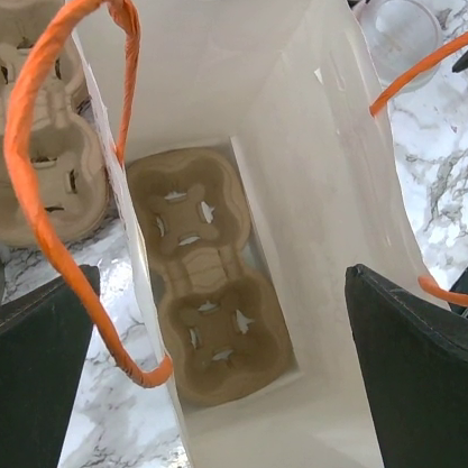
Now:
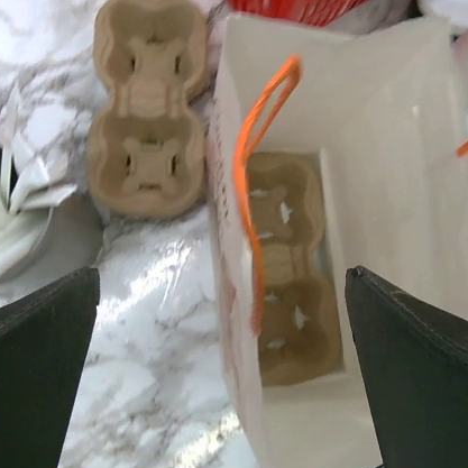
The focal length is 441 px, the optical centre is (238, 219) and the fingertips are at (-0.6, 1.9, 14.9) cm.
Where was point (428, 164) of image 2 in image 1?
[342, 131]
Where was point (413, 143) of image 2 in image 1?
[323, 109]
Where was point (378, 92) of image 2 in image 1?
[277, 62]
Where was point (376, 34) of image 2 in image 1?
out of view
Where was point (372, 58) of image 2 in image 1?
[259, 17]
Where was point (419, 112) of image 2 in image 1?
[322, 76]
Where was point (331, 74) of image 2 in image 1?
[218, 44]
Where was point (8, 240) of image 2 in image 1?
out of view
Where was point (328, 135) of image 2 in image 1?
[235, 120]
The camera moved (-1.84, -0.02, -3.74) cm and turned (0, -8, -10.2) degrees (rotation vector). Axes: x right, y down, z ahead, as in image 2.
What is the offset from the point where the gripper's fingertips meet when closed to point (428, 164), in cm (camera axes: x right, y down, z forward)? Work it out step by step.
Same point in image 1: (342, 131)
Lens distortion: small
Without the rotation = (342, 131) rotated by (0, 8, 10.2) degrees = (424, 153)
Disparity in y = 153 − 164 = -11 px
Pixels from centre = 153 − 219 = -66 px
Depth = (focal length × move down − pixels from centre × move ahead) / disparity = (441 × (-0.02) − (-66) × (-3.74)) / (-11) = (-8.82 − 246.84) / (-11) = -255.66 / (-11) = 23.2 cm
Right of the camera = (x − centre x) × depth / focal length = (428 − 238) × 23.2 / 441 = 10.0 cm
Down from the camera = (y − centre y) × depth / focal length = (164 − 219) × 23.2 / 441 = -2.9 cm
From the fingertips = (right, down, depth) − fingertips = (10.0, -2.9, 23.2) − (-0.6, 1.9, 14.9) = (10.6, -4.8, 8.3) cm
Would closing now pinch that exact spot? no
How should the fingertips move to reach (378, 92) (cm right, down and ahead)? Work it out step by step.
Same point in image 1: (277, 62)
Lens distortion: small
Without the rotation = (277, 62) rotated by (0, 8, 10.2) degrees = (368, 73)
Disparity in y = 73 − 92 = -19 px
Pixels from centre = 73 − 219 = -146 px
Depth = (focal length × move down − pixels from centre × move ahead) / disparity = (441 × (-0.02) − (-146) × (-3.74)) / (-19) = (-8.82 − 546.04) / (-19) = -554.86 / (-19) = 29.2 cm
Right of the camera = (x − centre x) × depth / focal length = (378 − 238) × 29.2 / 441 = 9.3 cm
Down from the camera = (y − centre y) × depth / focal length = (92 − 219) × 29.2 / 441 = -8.4 cm
From the fingertips = (right, down, depth) − fingertips = (9.3, -8.4, 29.2) − (-0.6, 1.9, 14.9) = (9.9, -10.3, 14.3) cm
Would closing now pinch that exact spot? no
